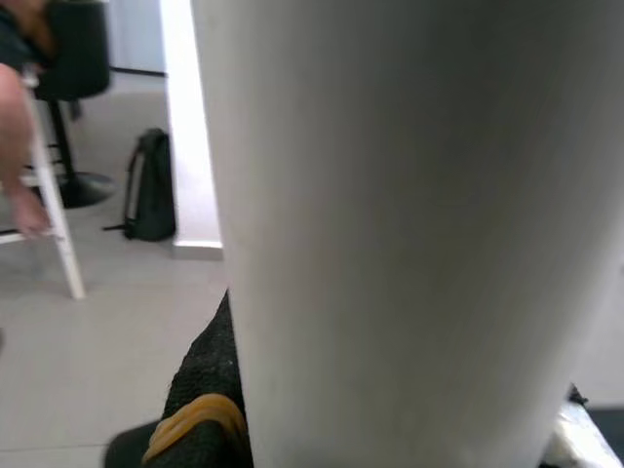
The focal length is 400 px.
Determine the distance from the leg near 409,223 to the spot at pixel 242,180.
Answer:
25mm
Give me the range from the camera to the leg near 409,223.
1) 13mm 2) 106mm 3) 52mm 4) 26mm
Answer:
3)
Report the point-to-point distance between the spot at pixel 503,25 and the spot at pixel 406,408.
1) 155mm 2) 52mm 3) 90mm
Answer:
2)
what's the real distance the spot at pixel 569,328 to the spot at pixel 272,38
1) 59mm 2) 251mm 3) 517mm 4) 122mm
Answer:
1)
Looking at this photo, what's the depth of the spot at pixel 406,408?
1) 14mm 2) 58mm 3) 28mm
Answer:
2)
